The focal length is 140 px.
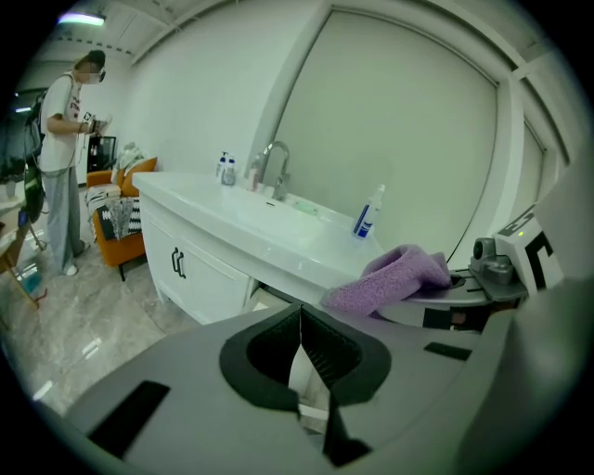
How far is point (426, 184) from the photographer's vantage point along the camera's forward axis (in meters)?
0.668

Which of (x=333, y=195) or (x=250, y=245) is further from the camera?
(x=333, y=195)

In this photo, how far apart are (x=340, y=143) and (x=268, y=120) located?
1.469 feet

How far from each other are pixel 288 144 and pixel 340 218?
1.919 ft

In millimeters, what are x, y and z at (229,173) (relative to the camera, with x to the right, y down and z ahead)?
(-362, -325, 651)

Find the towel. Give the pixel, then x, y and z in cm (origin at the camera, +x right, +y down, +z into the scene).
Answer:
[395, 276], at (6.5, 2.8, 8.2)

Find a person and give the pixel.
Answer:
[65,166]

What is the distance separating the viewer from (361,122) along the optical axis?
0.658m

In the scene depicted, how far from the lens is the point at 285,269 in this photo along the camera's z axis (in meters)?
0.264

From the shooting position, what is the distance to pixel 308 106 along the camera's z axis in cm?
69.2

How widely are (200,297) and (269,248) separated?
1.487 ft

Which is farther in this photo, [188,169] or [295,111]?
[188,169]

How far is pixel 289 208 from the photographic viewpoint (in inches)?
24.58

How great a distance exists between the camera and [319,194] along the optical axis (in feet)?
2.810

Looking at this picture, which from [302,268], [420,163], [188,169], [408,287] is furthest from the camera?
[188,169]

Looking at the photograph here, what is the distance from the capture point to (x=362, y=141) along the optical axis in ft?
2.279

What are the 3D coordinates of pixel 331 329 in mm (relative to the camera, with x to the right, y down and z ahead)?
(17, 50, 66)

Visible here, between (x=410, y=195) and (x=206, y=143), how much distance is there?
1.362m

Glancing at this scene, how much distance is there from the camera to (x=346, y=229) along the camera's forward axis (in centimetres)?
63.0
